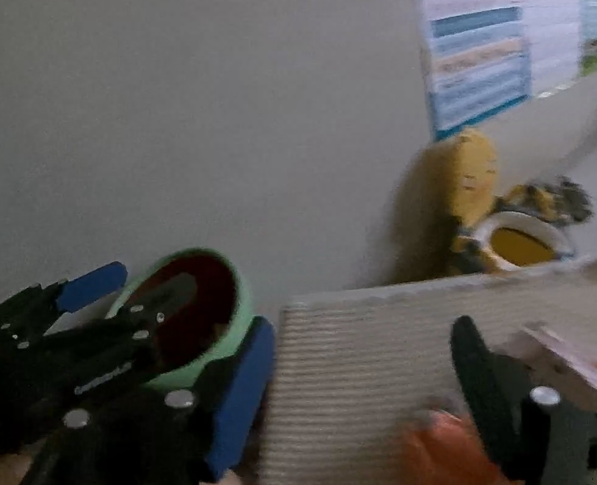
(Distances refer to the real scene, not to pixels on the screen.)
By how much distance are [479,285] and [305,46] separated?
460mm

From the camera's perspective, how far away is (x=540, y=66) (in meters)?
0.84

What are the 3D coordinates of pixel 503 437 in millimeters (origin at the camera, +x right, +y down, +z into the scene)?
(42, 43, 64)

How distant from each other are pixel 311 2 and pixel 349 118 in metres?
0.23

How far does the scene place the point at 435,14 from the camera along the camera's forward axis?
2.055 feet

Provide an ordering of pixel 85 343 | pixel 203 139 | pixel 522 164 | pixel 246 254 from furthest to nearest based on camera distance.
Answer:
pixel 522 164
pixel 246 254
pixel 203 139
pixel 85 343

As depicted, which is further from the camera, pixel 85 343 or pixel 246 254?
pixel 246 254

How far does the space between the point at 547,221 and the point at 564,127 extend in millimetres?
503

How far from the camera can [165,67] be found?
48.8cm

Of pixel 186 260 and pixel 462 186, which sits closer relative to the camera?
pixel 186 260

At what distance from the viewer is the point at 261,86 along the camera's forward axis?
0.57m

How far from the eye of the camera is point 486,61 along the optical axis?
29.26 inches

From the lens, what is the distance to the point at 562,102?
3.185ft

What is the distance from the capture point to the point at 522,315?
0.36 meters

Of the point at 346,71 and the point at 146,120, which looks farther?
the point at 346,71

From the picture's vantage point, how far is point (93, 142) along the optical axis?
49.3cm

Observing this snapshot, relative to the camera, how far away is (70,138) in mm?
472

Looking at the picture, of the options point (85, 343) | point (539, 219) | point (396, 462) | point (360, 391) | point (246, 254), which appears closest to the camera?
point (85, 343)

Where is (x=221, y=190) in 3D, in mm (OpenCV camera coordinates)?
(-133, -88, 633)

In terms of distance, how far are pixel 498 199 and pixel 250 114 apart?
704 millimetres

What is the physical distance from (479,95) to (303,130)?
474 mm

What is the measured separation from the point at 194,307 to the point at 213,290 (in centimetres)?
6.4

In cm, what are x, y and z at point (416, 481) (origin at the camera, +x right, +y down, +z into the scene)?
(8.9, 20.0, 25.4)
